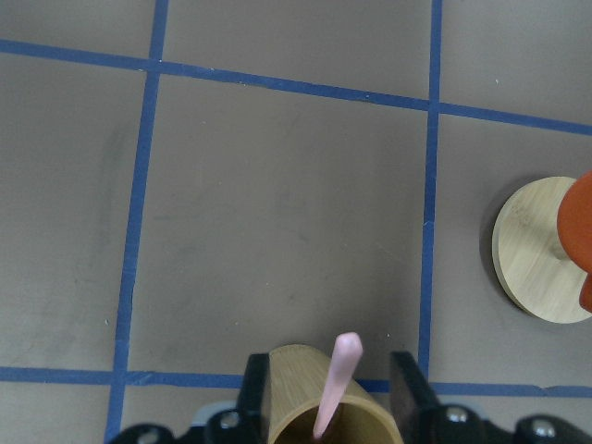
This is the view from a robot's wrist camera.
Input: Report the depth value at the spot at pixel (171, 148). A rough figure will do. Tell me briefly.
Output: Around 13 inches.
Input: Report the depth value at the spot at pixel (545, 67). A rough figure will do. Tell me briefly.
Output: Around 16 inches.
Input: Report the depth value at the spot at pixel (146, 109). A rough figure will do. Tell me briefly.
Output: Around 13 inches.
Input: Report the depth value at the spot at pixel (82, 428). A rough figure will do. Tell me briefly.
Output: Around 12 inches.
Input: Report the depth value at the spot at pixel (447, 197). A rough figure will do. Tell me briefly.
Output: Around 15 inches.
Input: Report the depth value at the spot at pixel (497, 171). A rough figure will do. Tell me briefly.
Output: Around 15 inches.
Input: Please tell me the depth of the spot at pixel (352, 105) as seen from the camera. A rough figure will do. Tell me briefly.
Output: 14 inches or so.
Input: How long would a straight line from the spot at pixel (171, 148) to the spot at pixel (352, 105) be? A rough figure will do. Tell me briefly.
Output: It comes to 6 inches.
